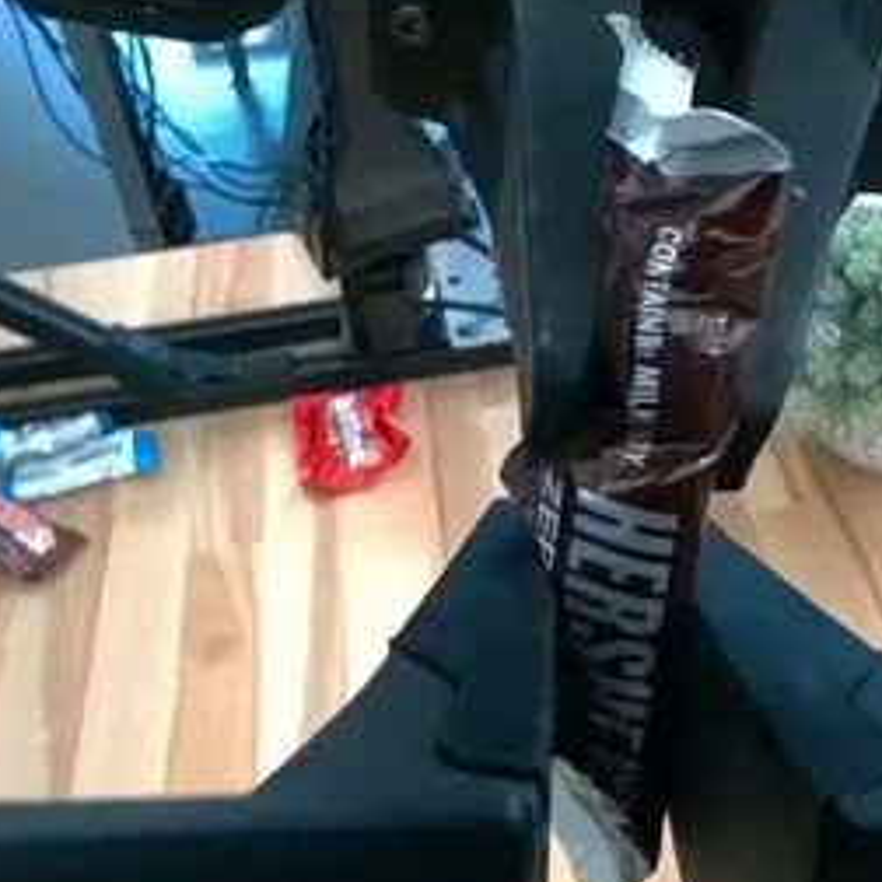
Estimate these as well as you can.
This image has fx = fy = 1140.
**Measure the width of the red candy @ (348, 435) from the image. Measure in cm. Digits only.**
6.2

**I want to know how far the packet @ (614, 495) is from the camera. Measure in cm. Digits only.**
8.5

**Guess how far the red candy @ (348, 435) is from the lens. Measure in cm. Digits only.**
67.1

